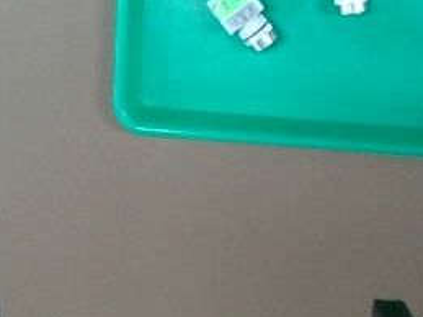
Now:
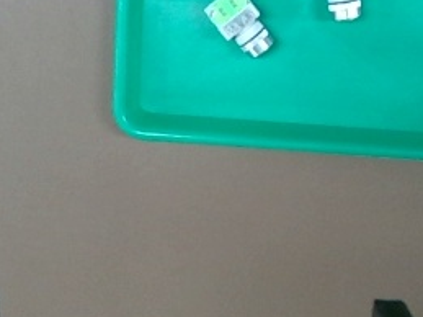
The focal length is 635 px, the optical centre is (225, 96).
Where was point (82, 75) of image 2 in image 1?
[81, 69]
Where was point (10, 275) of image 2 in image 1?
[10, 273]
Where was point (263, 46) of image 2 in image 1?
[267, 40]
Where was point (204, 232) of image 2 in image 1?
[206, 229]
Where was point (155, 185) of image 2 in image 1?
[156, 181]
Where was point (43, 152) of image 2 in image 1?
[41, 147]
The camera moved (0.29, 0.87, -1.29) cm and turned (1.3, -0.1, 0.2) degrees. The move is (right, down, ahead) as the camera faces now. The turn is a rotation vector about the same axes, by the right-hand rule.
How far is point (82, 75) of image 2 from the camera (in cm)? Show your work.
Match in image 1: (81, 69)
Lens distortion: small
With the camera's turn undone = (81, 69) rotated by (-1.3, 0.1, -0.2) degrees = (82, 84)
Parallax in y = 84 - 75 = 9 px, too small to triangulate
Depth ≈ 59.6 cm
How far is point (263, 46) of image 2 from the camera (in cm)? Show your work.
Match in image 1: (267, 40)
Lens distortion: small
With the camera's turn undone = (267, 40) rotated by (-1.3, 0.1, -0.2) degrees = (268, 54)
Parallax in y = 54 - 46 = 8 px, too small to triangulate
Depth ≈ 56.5 cm
